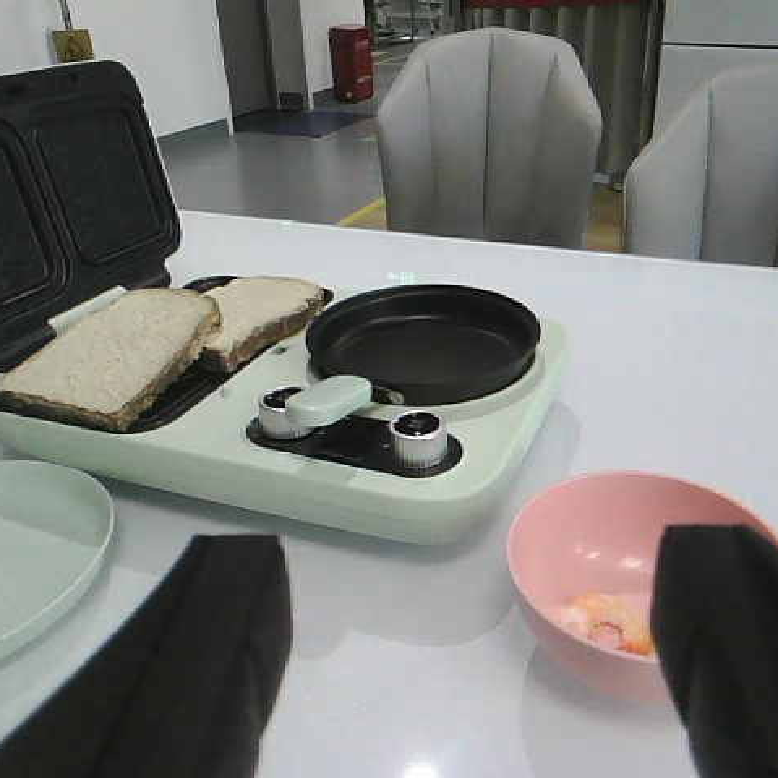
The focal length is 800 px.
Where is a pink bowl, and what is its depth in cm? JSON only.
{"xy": [584, 535], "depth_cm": 42.5}
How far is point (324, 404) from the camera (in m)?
0.424
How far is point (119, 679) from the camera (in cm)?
7.6
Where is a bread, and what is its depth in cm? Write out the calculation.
Location: (106, 368)
Opposite edges: (44, 417), (208, 298)
Apparent size = √((208 − 44)² + (417 − 298)²) = 203 px
Real size ≈ 13.4 cm
Distance from the camera = focal length × real size / apparent size = 800 × 13.4 / 203 = 52.8 cm
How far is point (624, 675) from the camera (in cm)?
32.8
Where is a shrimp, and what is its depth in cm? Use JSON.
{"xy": [598, 619], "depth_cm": 39.7}
